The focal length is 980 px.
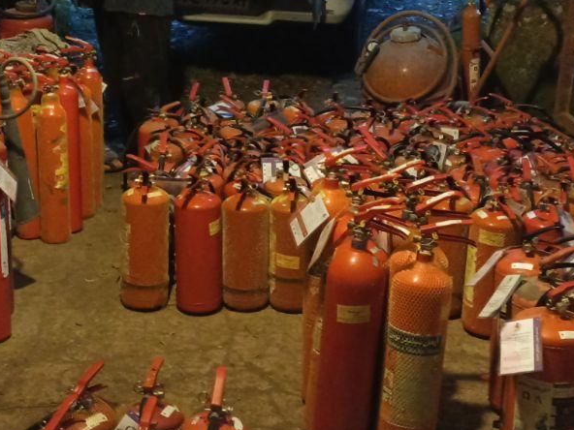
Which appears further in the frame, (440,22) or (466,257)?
(440,22)

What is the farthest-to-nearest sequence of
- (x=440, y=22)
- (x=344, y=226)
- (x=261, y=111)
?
(x=440, y=22), (x=261, y=111), (x=344, y=226)

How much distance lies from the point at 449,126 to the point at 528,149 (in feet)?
1.40

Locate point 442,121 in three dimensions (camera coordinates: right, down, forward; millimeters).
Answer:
(795, -485, 5081)

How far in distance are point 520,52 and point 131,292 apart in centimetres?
411

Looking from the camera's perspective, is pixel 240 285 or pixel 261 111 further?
pixel 261 111

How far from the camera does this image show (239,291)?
444 centimetres

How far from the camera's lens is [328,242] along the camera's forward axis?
330 centimetres

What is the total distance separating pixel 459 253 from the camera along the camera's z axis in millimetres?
4415

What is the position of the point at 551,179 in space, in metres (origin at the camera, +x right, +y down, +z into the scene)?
(1.14, -0.16, 4.35)

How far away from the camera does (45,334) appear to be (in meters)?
4.22

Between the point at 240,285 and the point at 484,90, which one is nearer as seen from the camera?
the point at 240,285

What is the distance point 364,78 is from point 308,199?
8.83ft

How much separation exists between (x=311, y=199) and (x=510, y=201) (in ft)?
3.38

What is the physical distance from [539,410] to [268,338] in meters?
1.47

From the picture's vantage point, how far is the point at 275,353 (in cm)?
415

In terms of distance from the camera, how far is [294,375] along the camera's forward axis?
13.1 feet

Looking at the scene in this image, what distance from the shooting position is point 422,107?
637 cm

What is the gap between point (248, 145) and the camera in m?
4.47

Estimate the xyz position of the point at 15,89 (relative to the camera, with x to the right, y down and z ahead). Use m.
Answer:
(-1.42, -0.66, 4.99)

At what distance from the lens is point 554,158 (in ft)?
14.9

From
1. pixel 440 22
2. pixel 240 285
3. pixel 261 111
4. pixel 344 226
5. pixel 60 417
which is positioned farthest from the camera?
pixel 440 22

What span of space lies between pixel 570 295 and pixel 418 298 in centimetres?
55
